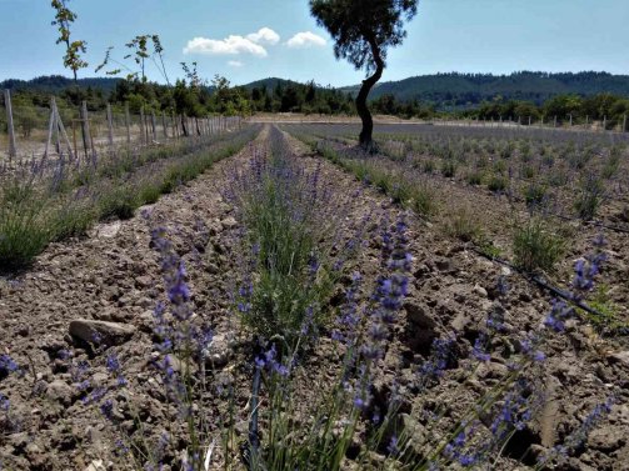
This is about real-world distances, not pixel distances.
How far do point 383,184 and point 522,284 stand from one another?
417cm

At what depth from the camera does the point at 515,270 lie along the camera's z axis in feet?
14.4

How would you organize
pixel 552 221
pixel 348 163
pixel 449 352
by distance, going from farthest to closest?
1. pixel 348 163
2. pixel 552 221
3. pixel 449 352

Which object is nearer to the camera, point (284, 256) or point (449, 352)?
point (449, 352)

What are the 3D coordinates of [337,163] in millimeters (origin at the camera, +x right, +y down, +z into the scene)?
(561, -1835, 12992)

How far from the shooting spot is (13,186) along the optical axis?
5.62 m

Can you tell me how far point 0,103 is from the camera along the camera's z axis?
607 inches

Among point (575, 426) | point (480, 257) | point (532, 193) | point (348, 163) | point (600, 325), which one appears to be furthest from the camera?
point (348, 163)

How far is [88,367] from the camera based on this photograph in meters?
2.56

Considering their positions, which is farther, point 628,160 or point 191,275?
point 628,160

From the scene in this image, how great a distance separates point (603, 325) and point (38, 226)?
4.34 meters

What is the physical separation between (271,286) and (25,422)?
135 centimetres

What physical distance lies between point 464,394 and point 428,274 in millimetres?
1722

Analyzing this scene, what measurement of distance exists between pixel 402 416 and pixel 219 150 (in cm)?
1328

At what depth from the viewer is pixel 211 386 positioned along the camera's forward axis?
2439mm

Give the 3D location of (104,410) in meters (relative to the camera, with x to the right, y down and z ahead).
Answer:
(-0.70, 0.59, 1.68)

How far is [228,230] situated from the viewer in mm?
5149

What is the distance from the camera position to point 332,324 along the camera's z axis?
3.17 meters

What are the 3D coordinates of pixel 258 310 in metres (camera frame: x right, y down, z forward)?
(-0.32, 0.43, 2.90)

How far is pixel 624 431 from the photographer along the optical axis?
7.89 ft

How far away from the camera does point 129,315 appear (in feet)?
10.7

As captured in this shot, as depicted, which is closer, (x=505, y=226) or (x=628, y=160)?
(x=505, y=226)

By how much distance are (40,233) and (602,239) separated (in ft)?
13.3
